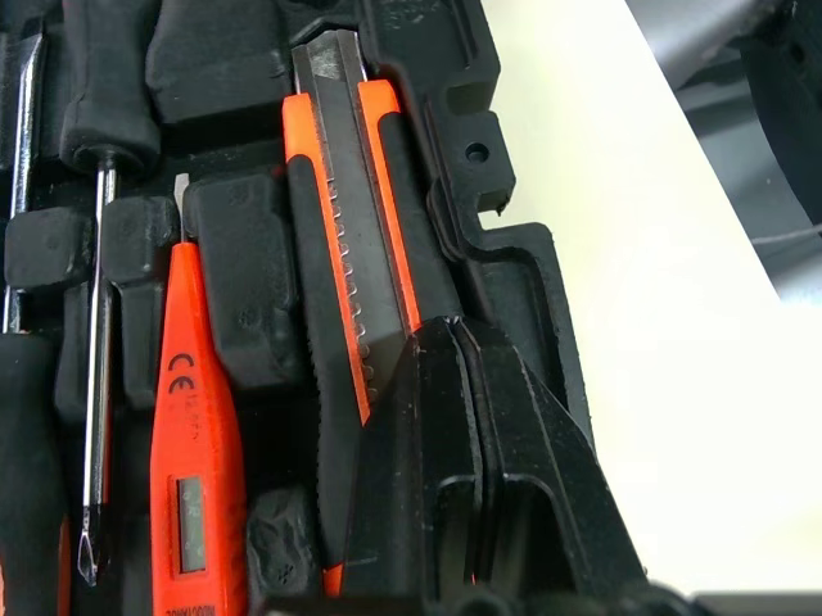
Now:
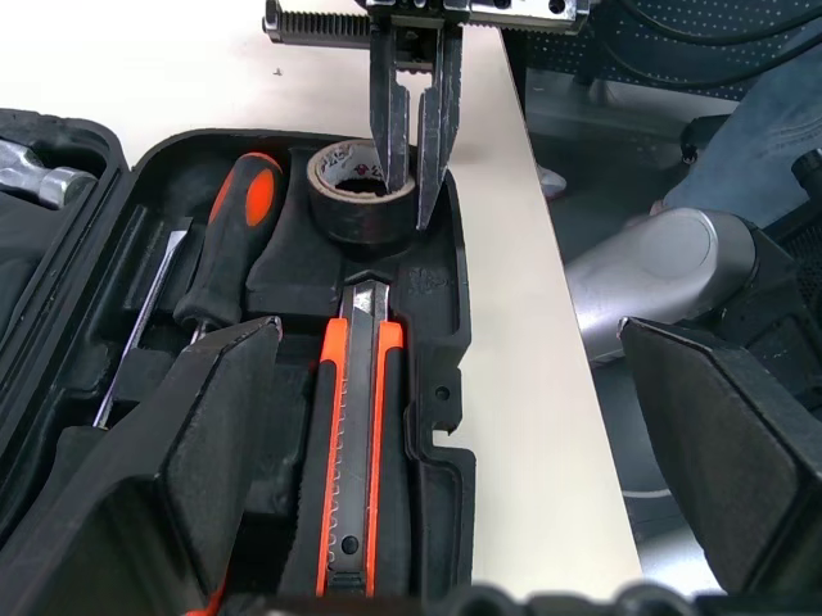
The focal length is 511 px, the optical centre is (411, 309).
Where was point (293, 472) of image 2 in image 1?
[292, 321]
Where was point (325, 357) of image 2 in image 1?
[292, 153]
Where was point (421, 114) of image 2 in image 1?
out of view
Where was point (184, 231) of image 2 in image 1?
[37, 36]
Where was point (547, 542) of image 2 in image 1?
[662, 327]
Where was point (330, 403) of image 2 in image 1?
[317, 214]
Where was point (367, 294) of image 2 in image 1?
[329, 53]
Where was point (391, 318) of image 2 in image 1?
[372, 76]
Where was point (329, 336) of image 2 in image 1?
[289, 123]
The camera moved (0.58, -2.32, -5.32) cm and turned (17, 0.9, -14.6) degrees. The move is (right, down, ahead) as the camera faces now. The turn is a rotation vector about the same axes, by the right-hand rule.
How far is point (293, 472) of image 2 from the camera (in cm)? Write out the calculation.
In image 1: (292, 321)
Lens distortion: small
Corrected for the turn = (292, 321) rotated by (-17, -0.9, 14.6) degrees = (259, 443)
Shift in x = 259 - 293 = -34 px
Pixels from centre = 259 - 411 = -152 px
Depth = (focal length * move right - pixels from centre * move ahead) / shift = (511 * 0.58 - (-152) * (-5.32)) / (-34) = (296.38 - 808.64) / (-34) = -512.26 / (-34) = 15.1 cm
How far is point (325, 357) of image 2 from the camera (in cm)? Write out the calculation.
In image 1: (292, 153)
Lens distortion: small
Corrected for the turn = (292, 153) rotated by (-17, -0.9, 14.6) degrees = (312, 283)
Shift in y = 283 - 357 = -74 px
Pixels from centre = 283 - 309 = -26 px
Depth = (focal length * move down - pixels from centre * move ahead) / shift = (511 * (-2.32) - (-26) * (-5.32)) / (-74) = (-1185.52 - 138.32) / (-74) = -1323.84 / (-74) = 17.9 cm
